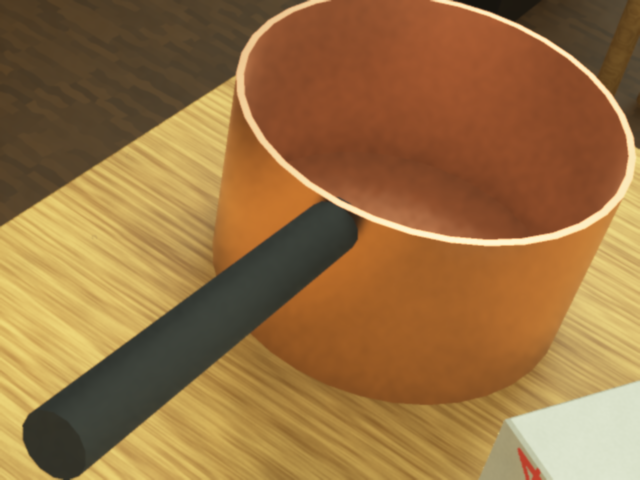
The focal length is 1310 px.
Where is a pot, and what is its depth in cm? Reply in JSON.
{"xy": [400, 153], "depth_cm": 66.6}
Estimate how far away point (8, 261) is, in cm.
56.8
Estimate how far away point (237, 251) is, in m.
0.552
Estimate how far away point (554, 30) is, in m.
2.119
